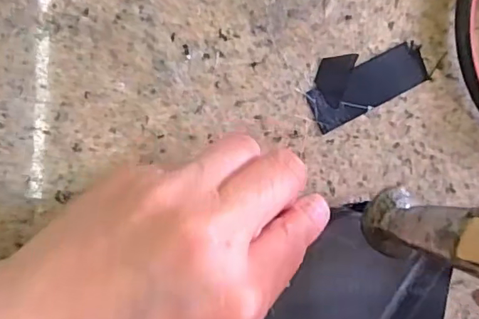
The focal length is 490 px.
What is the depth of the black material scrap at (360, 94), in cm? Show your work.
Endpoints: (308, 105), (420, 47)
Actual size ~ 5.6 cm
Size in the image = sqrt((420 - 308)**2 + (105 - 47)**2) = 126 px
Depth = focal length * actual size / size in the image = 490 * 5.6 / 126 = 21.8 cm
